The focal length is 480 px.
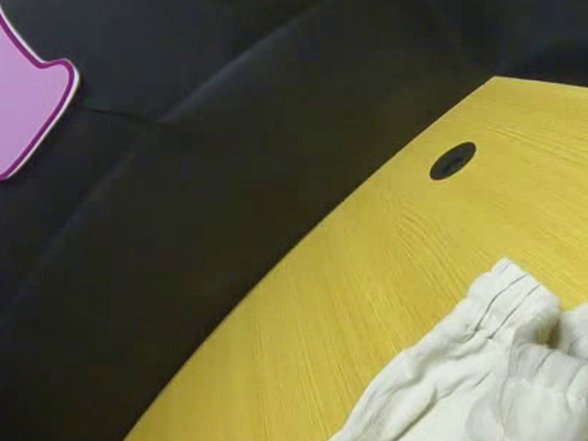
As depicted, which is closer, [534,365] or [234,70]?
[534,365]

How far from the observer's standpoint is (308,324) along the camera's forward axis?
412 mm

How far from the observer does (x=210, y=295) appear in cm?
59.7

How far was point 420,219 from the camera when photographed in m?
0.40

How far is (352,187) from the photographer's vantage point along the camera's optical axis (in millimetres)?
586

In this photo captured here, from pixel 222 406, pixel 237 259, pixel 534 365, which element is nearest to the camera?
pixel 534 365

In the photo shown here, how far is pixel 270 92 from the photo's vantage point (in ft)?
1.73

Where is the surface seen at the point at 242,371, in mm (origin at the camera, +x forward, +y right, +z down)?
(453, -63, 163)

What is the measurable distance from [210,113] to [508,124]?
327mm

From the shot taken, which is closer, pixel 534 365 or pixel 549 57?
pixel 534 365

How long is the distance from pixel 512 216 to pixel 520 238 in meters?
0.03

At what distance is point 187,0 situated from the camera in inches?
18.22

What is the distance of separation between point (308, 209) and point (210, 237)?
5.08 inches

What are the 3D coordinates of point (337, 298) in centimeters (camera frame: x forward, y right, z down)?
(40.5, 3.7, 7.6)

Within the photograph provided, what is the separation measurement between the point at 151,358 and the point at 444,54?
59.4cm

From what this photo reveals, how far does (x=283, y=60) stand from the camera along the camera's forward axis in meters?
0.51

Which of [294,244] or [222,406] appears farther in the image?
[294,244]

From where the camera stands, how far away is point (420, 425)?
0.687 ft

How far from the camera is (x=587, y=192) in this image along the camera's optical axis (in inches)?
10.15

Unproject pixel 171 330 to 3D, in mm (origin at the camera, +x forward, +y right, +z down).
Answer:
(608, -178, 154)

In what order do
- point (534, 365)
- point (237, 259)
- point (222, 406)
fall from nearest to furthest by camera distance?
point (534, 365) → point (222, 406) → point (237, 259)

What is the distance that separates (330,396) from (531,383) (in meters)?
0.23

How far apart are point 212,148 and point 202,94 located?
70 mm
